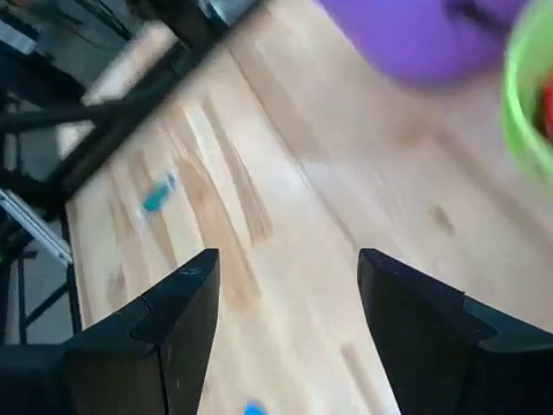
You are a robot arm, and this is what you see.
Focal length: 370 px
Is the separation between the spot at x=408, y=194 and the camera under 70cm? Yes
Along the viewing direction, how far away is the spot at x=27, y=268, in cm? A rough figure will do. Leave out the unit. 234
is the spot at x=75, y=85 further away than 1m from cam Yes
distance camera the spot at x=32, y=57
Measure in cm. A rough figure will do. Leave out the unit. 163
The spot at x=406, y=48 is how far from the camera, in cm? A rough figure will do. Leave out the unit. 27
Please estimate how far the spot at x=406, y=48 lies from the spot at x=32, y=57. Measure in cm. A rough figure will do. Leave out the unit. 189
